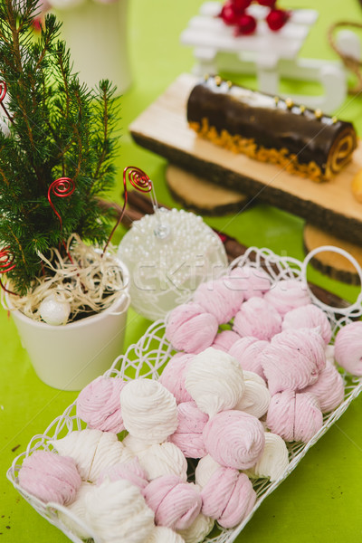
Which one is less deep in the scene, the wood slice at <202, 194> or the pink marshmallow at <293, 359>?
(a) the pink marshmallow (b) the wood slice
(a) the pink marshmallow
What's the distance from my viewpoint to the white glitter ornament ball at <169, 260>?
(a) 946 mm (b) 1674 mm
(a) 946 mm
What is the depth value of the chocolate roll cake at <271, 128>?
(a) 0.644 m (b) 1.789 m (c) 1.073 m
(c) 1.073 m
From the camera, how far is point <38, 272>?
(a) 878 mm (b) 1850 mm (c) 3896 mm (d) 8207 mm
(a) 878 mm
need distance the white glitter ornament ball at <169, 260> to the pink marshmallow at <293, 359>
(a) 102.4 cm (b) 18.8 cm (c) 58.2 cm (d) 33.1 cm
(b) 18.8 cm
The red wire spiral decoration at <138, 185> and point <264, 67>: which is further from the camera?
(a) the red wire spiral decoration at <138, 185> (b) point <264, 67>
(b) point <264, 67>
